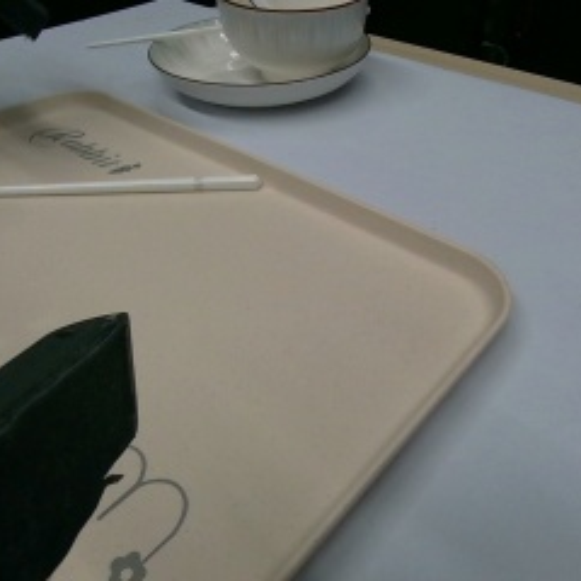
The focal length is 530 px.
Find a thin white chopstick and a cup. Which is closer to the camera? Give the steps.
Thin white chopstick: pixel (214, 182), depth ≈ 31.2 cm
Cup: pixel (296, 37), depth ≈ 37.4 cm
Compare the depths: 31.2 < 37.4
Answer: thin white chopstick
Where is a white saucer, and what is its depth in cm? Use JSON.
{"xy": [199, 61], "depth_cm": 43.7}
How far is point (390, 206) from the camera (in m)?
0.300
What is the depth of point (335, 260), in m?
0.263
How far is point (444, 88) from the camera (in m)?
0.419
